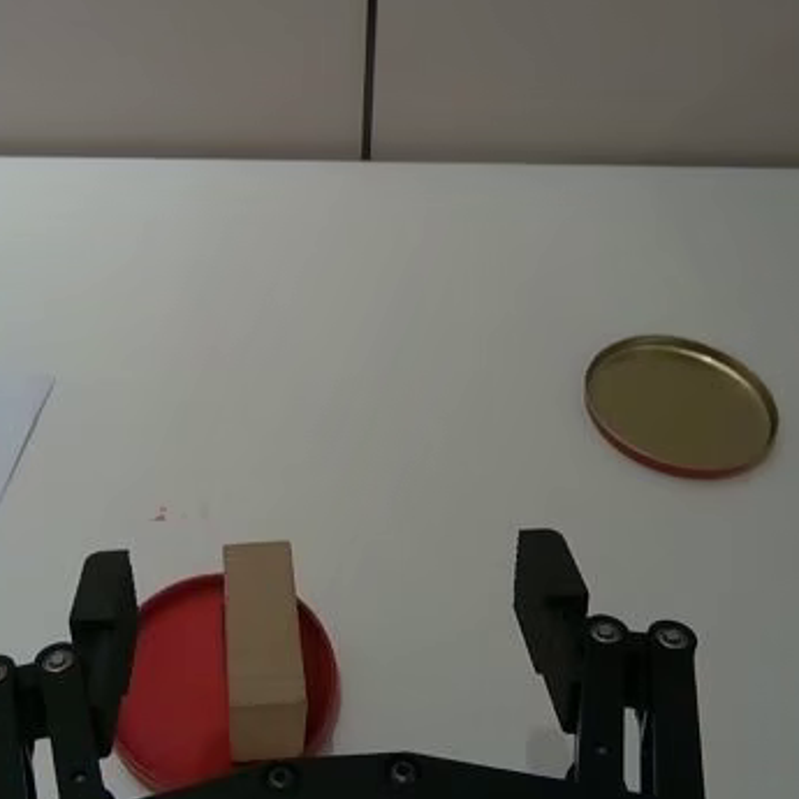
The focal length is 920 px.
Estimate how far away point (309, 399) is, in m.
0.337
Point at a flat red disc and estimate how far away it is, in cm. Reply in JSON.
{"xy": [172, 702], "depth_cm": 24.7}
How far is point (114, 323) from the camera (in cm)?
36.9
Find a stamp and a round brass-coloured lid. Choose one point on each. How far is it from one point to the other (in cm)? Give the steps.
Stamp: pixel (265, 649), depth ~ 21.8 cm
Round brass-coloured lid: pixel (682, 406), depth ~ 32.9 cm
Offset in the image plane ~ 15.5 cm
Depth offset = 32.9 - 21.8 = 11.1 cm
Total distance = sqrt(offset in the image plane**2 + depth offset**2) = sqrt(15.5**2 + 11.1**2) = 19.1 cm
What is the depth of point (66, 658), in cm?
14.7
